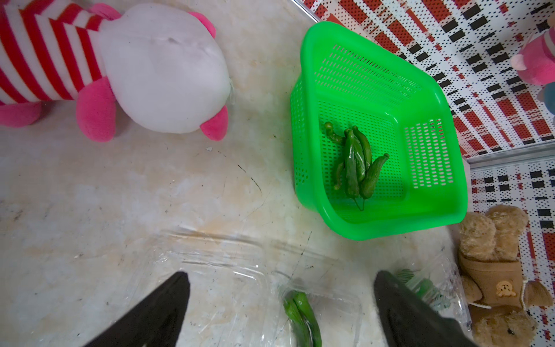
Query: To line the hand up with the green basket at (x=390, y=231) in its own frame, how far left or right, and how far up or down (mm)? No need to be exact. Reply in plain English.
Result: Go 137 mm to the right and 83 mm down.
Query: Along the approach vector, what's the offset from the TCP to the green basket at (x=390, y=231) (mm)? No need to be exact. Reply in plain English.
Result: Roughly 123 mm.
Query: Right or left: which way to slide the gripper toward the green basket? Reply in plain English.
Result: right
